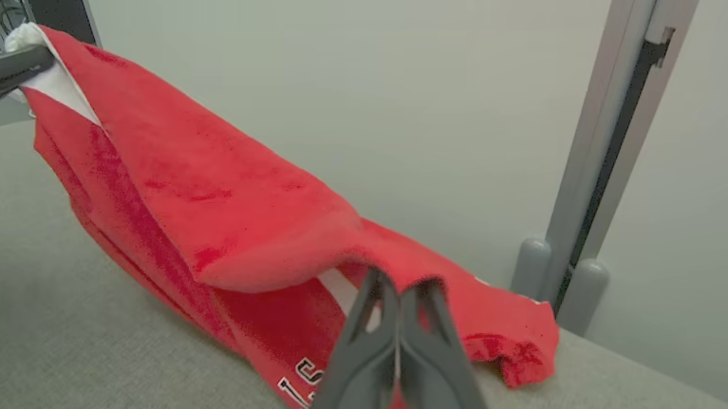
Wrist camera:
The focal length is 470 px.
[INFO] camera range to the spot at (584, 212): 53 centimeters.
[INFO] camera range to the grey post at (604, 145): 48 centimeters.
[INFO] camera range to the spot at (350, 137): 70 centimeters.
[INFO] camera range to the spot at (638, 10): 41 centimeters.
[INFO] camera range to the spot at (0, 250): 36 centimeters.
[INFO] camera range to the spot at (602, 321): 56 centimeters.
